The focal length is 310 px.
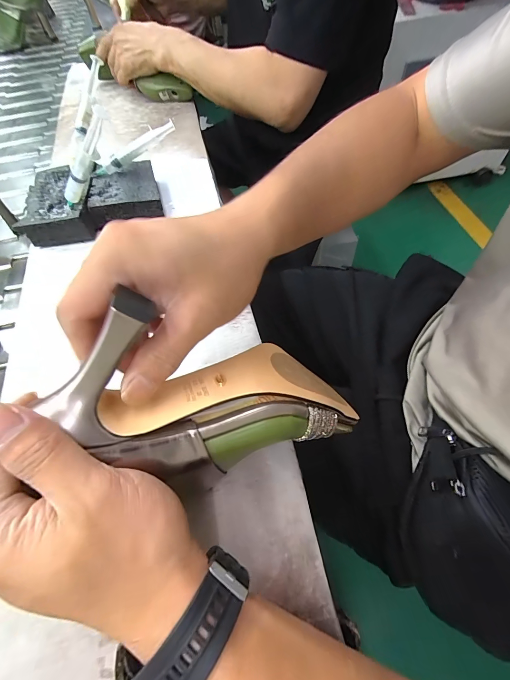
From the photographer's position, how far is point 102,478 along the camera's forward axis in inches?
5.65

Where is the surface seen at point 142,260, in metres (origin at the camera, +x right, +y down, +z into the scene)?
(-0.057, -0.040, 0.159)

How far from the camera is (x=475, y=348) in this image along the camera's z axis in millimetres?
306

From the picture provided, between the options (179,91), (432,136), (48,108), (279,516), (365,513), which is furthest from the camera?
(48,108)

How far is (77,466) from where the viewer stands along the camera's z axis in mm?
141

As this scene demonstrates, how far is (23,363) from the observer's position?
1.352 feet

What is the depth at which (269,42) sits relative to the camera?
1.543 ft

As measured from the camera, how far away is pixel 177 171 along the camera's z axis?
0.50 m

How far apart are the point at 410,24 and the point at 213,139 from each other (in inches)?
28.54

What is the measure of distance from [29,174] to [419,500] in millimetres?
829

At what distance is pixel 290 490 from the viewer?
244 mm

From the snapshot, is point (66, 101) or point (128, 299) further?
point (66, 101)

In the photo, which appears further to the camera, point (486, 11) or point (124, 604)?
point (486, 11)

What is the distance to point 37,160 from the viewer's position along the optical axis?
619 millimetres

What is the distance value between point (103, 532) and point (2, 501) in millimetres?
51

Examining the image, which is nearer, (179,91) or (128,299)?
(128,299)

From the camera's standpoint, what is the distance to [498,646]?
27.5cm

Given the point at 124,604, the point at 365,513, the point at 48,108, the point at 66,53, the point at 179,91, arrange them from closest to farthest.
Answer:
the point at 124,604
the point at 365,513
the point at 179,91
the point at 48,108
the point at 66,53

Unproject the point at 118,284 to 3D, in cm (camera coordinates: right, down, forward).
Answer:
(-7.1, -2.9, 16.3)

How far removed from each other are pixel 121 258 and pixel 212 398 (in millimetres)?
91

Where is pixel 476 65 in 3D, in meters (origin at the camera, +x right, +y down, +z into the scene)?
(0.165, -0.204, 0.233)

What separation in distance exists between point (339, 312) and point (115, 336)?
39.7cm

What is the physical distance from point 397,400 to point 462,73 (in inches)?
11.59
